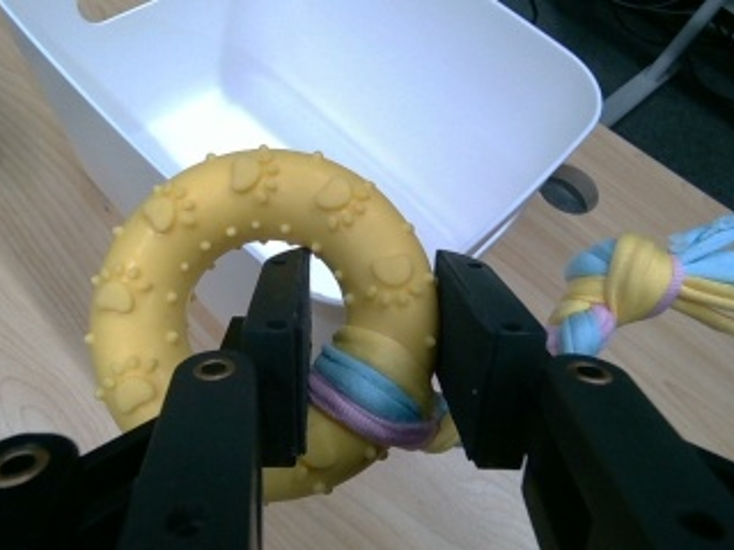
Camera-to-point (533, 134) range? (Unit: mm) Reply in plain English.

273 millimetres from the camera.

What's the z-distance of point (322, 51) from the camera? (Unit: mm) Reply in plain English.

I'd say 347 millimetres.

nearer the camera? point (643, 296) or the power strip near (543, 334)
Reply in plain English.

I don't see any power strip in this image.

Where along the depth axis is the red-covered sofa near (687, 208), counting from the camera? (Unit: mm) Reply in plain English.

This image doesn't seem to have a red-covered sofa in it.

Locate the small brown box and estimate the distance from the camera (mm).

I can't see the small brown box here.

